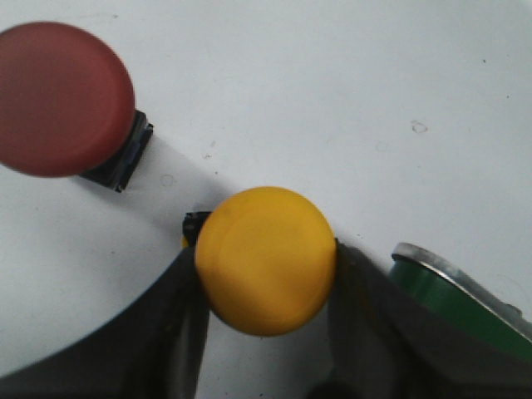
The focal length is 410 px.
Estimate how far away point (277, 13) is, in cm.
19.7
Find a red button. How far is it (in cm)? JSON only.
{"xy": [67, 96], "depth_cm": 10.0}
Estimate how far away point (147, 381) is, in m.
0.066
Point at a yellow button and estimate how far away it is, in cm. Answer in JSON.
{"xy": [267, 245], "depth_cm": 10.6}
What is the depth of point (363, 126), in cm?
20.3
